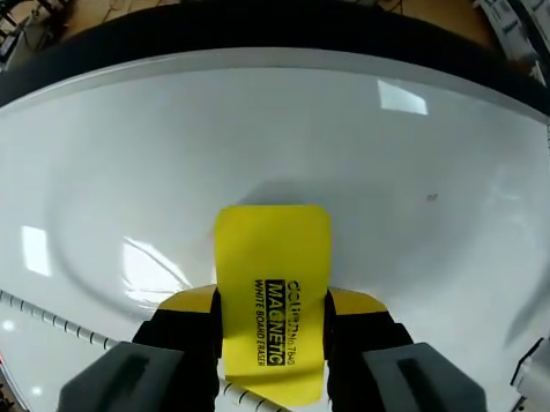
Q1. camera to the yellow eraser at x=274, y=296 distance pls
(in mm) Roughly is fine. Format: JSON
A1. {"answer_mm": 96}

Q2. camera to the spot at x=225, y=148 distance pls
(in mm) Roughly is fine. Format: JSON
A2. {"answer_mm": 131}

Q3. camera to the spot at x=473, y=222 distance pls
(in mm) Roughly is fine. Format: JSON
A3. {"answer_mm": 138}

